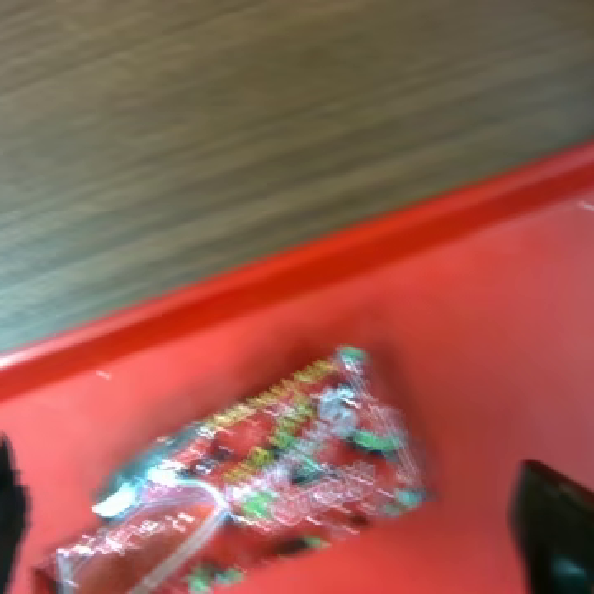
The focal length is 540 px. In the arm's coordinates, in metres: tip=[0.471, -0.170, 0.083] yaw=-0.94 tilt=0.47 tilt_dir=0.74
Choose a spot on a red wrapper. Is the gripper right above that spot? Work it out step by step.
Red wrapper: at (273, 479)
Spot straight below the gripper: (279, 401)
Error right in the image ≈ -0.002 m
Error up in the image ≈ -0.025 m
Image right, in the arm's axes = (cos(yaw), sin(yaw)) = (cos(-0.94), sin(-0.94)) = (0.590, -0.808)
Image up, in the arm's axes = (-sin(yaw), cos(yaw)) = (0.808, 0.590)
Move = error right · image right + error up · image up = -0.002 · (0.590, -0.808) + (-0.025) · (0.808, 0.590) = (-0.021, -0.013) m
Target = tip + move = (0.471, -0.170) + (-0.021, -0.013) = (0.450, -0.183) m
Distance to move = √((-0.021)² + (-0.013)²) = 0.025 m
Lined up (within 0.02 m)? 0.025 ≥ 0.02, so no
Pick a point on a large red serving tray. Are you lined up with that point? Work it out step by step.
Large red serving tray: at (561, 302)
Spot straight below the gripper: (279, 401)
Error right in the image ≈ 0.095 m
Error up in the image ≈ 0.035 m
Image right, in the arm's axes = (cos(yaw), sin(yaw)) = (cos(-0.94), sin(-0.94)) = (0.590, -0.808)
Image up, in the arm's axes = (-sin(yaw), cos(yaw)) = (0.808, 0.590)
Move = error right · image right + error up · image up = 0.095 · (0.590, -0.808) + 0.035 · (0.808, 0.590) = (0.084, -0.056) m
Target = tip + move = (0.471, -0.170) + (0.084, -0.056) = (0.555, -0.226) m
Distance to move = √(0.084² + (-0.056)²) = 0.101 m
Lined up (within 0.02 m)? 0.101 ≥ 0.02, so no
